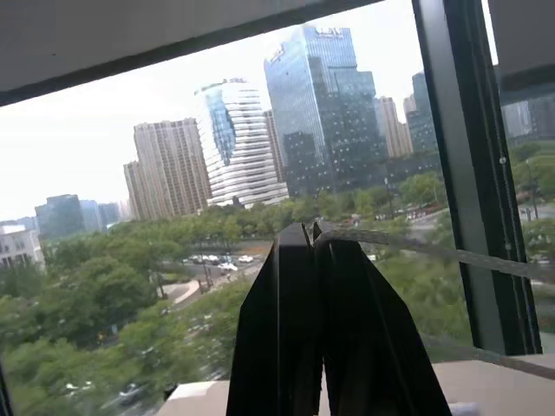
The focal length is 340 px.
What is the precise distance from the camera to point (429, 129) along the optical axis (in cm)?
106.3

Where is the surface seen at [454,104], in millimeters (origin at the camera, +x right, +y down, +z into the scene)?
(479, -284, 923)

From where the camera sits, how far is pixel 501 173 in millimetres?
902

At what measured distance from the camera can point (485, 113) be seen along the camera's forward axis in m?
0.89

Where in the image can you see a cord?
(490, 262)

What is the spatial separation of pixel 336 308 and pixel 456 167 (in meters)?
1.03

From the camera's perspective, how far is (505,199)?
90.0 cm

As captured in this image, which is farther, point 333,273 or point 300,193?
point 300,193

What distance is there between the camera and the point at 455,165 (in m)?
0.96

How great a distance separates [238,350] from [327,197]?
1085 millimetres

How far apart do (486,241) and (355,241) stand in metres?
1.03

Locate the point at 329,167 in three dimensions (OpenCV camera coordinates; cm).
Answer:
(16.9, -13.5, 111.8)

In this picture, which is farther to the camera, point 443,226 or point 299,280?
point 443,226

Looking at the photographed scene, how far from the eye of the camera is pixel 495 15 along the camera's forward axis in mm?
894

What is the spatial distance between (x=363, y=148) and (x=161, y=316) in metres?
0.89

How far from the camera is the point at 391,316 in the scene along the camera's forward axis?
0.06 metres

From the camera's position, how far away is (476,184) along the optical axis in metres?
0.93
